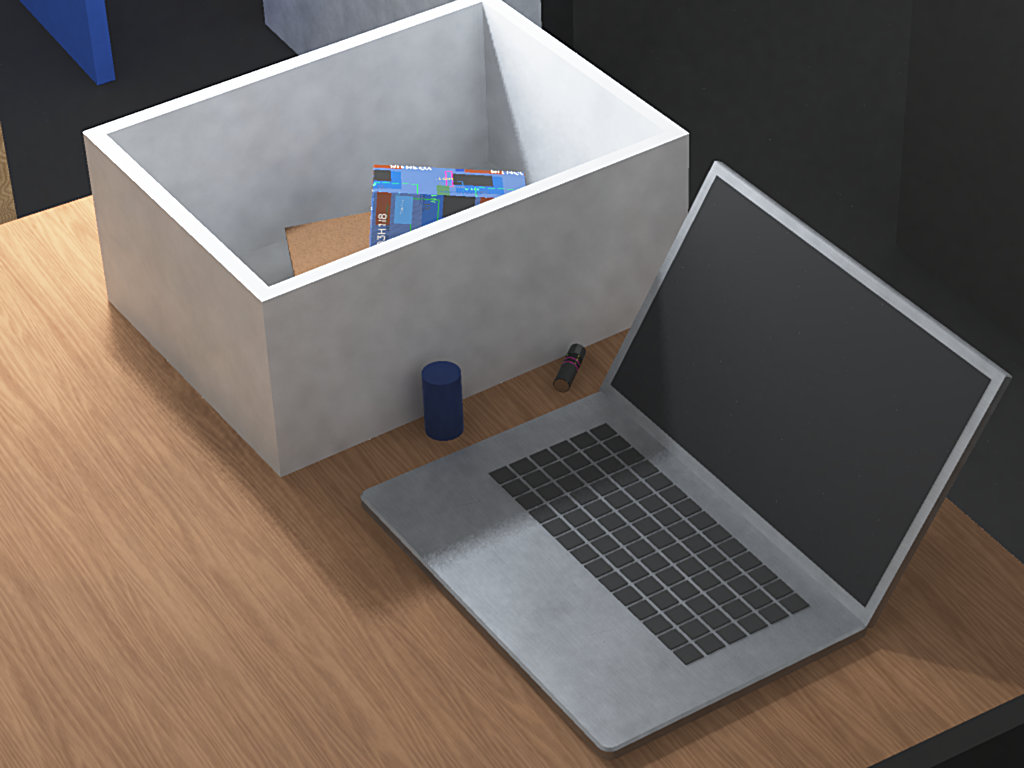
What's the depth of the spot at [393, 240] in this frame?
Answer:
around 6.7 feet
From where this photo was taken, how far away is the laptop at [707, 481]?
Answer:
around 6.7 feet
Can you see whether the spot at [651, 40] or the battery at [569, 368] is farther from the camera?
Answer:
the spot at [651, 40]
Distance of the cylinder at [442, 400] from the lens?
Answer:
around 6.9 feet
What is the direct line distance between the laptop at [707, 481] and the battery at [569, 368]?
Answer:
around 0.6 feet
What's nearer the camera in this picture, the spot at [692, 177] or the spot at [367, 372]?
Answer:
the spot at [367, 372]
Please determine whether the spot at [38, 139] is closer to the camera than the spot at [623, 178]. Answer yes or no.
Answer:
no
